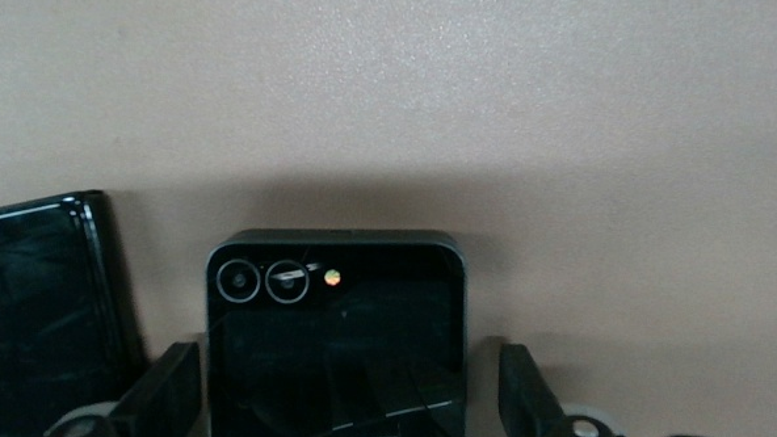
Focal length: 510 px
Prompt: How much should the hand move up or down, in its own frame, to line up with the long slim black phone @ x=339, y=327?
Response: Shift 21 mm up to line up.

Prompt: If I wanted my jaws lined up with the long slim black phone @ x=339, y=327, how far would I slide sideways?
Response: 1 mm to the left, more or less.

